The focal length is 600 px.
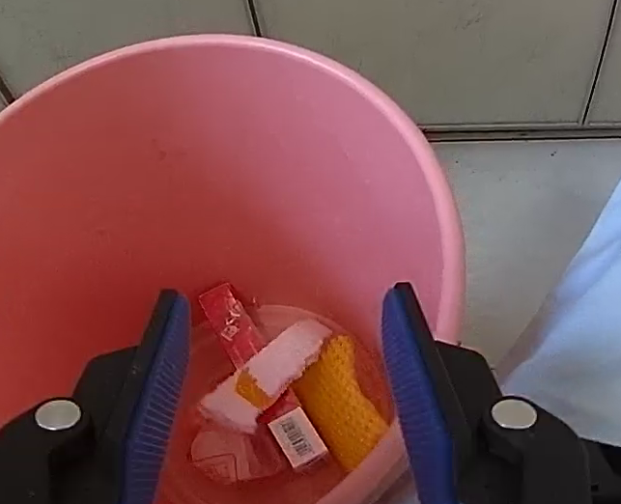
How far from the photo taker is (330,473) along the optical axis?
0.35 meters

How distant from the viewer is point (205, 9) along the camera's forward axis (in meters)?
0.60

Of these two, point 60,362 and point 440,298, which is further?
point 60,362

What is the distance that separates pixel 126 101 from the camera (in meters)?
0.27

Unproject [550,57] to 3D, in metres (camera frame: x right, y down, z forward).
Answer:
(0.280, -0.215, 0.621)

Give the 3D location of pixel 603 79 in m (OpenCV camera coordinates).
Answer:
(0.360, -0.196, 0.640)

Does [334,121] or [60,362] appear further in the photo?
[60,362]

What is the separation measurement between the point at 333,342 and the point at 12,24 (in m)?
0.57

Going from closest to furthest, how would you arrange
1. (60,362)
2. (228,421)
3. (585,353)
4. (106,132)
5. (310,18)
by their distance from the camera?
(585,353) → (106,132) → (60,362) → (228,421) → (310,18)

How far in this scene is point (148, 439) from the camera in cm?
8.8

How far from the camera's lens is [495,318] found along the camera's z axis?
662 mm

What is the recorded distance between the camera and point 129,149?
0.29m

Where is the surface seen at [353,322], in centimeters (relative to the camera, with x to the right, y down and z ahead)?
(2.7, 4.4, 36.8)

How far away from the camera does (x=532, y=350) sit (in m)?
0.18

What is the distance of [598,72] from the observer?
631 millimetres

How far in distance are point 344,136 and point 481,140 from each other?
0.57 metres

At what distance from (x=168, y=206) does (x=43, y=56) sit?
47.9 centimetres

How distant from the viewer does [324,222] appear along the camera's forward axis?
31.7 centimetres

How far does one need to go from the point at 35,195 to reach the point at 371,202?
16.4 cm

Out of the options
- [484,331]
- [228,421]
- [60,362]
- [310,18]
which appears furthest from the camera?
[484,331]

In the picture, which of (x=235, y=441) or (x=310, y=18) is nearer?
(x=235, y=441)

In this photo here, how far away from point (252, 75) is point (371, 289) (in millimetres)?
134

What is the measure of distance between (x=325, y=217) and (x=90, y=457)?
243mm
